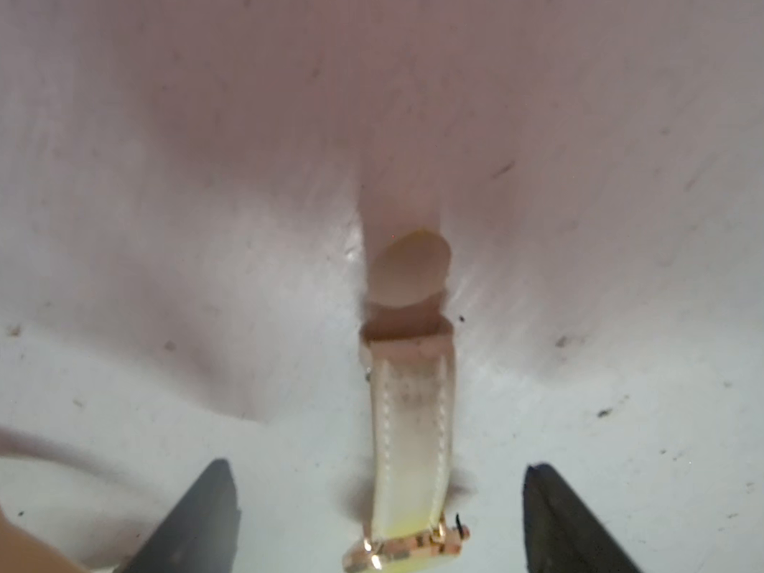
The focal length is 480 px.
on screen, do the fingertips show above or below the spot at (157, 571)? Above.
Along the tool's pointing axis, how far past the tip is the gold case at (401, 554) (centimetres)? 1.1 cm.
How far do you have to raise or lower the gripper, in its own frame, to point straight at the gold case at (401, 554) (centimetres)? Down: 4.0 cm.
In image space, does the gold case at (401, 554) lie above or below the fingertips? Below.
